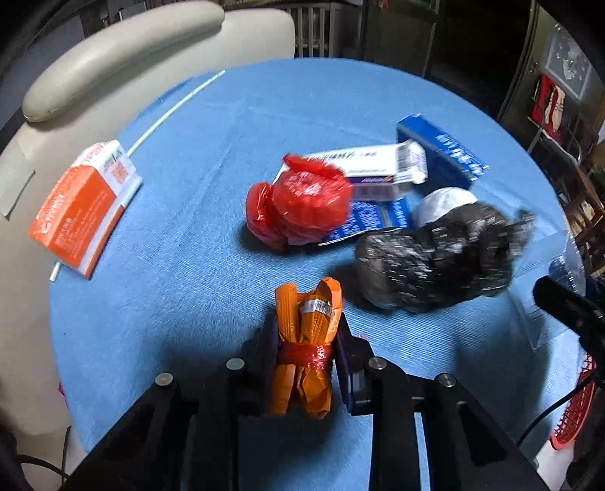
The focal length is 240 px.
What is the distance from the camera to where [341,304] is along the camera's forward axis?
108 millimetres

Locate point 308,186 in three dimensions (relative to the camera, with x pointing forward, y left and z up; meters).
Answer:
(0.117, -0.003, 0.030)

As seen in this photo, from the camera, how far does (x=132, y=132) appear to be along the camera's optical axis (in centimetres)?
30.3

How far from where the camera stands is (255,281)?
16.2cm

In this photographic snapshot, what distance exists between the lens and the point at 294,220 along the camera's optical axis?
0.12 meters

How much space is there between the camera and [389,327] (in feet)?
0.47

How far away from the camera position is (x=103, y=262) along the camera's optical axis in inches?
6.78

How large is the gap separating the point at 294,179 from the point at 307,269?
73 millimetres

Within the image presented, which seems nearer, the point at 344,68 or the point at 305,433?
the point at 305,433

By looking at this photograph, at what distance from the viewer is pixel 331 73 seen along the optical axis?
1.289 feet

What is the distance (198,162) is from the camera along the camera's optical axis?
236 mm

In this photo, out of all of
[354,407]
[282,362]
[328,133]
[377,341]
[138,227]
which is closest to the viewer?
[354,407]

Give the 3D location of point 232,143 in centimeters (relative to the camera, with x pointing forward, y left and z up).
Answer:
(25.1, 8.2, 12.2)

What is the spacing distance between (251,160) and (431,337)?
23.0 centimetres

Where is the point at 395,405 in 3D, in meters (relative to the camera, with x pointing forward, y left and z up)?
(0.054, -0.028, -0.047)

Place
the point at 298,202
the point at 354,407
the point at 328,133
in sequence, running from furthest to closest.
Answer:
the point at 328,133 > the point at 298,202 > the point at 354,407

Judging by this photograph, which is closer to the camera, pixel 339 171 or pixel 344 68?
pixel 339 171

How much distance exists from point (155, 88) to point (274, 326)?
550 mm

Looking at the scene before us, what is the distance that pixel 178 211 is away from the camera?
0.20 m

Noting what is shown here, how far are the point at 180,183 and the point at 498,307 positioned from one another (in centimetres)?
33.0

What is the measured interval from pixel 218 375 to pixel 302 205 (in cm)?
8.6

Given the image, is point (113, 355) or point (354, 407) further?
point (113, 355)

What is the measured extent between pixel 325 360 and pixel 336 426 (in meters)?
0.07
